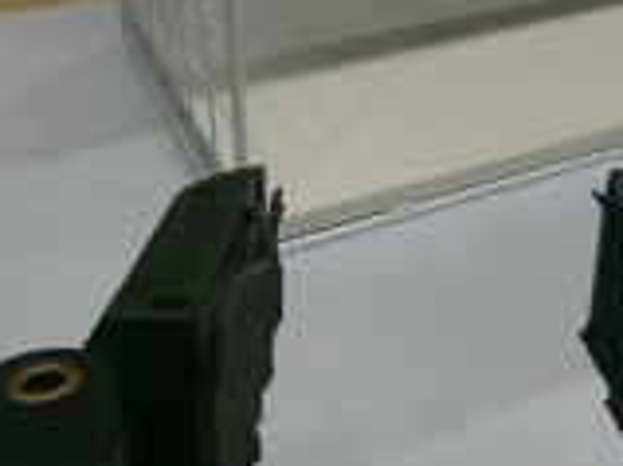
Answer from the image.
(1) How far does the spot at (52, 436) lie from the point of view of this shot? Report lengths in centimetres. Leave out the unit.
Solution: 6.7
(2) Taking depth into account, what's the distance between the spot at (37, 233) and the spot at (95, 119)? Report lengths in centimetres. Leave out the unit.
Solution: 6.6
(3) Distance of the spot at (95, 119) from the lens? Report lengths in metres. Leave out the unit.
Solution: 0.334
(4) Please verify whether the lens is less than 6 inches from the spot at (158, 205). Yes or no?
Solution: No
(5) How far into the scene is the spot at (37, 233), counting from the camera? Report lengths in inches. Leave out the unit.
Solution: 11.3
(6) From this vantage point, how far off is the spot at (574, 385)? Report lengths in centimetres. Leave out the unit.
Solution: 23.6
